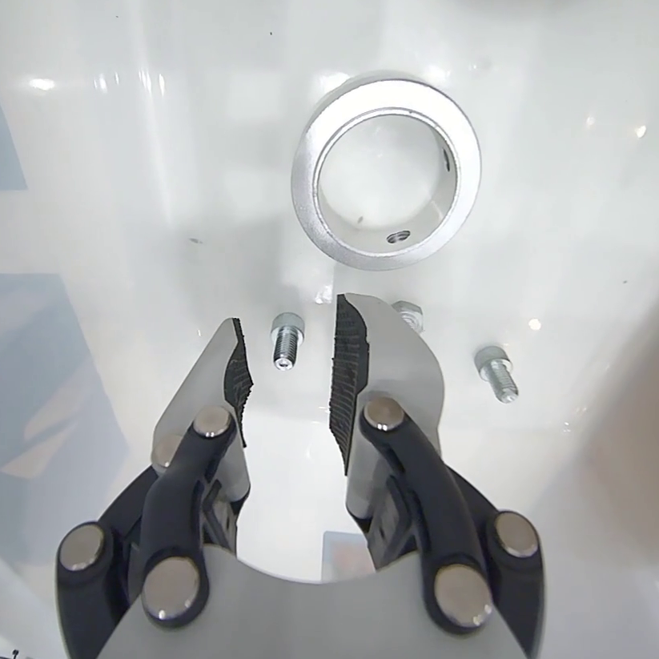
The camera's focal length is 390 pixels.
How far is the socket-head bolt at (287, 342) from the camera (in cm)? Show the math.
Real size ≈ 2.2 cm
Edge pixels: (287, 312), (287, 370)
Size in the image = 370 - 312 = 58 px
Depth = focal length × real size / size in the image = 390 × 2.2 / 58 = 14.8 cm
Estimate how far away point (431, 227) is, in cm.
11.0
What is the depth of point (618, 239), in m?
0.118
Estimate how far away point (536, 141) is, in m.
0.104
